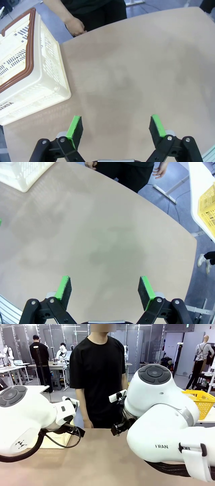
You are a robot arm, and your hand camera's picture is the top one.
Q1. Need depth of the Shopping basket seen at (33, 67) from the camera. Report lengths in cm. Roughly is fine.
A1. Approximately 20 cm.

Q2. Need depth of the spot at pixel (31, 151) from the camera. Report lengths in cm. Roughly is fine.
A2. Approximately 33 cm.

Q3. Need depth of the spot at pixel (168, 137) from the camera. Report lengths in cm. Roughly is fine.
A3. Approximately 9 cm.

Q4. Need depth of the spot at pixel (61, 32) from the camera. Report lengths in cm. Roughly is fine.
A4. Approximately 166 cm.

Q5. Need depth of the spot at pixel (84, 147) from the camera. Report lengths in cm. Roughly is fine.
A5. Approximately 32 cm.

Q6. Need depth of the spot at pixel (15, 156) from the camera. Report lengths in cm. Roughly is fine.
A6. Approximately 32 cm.

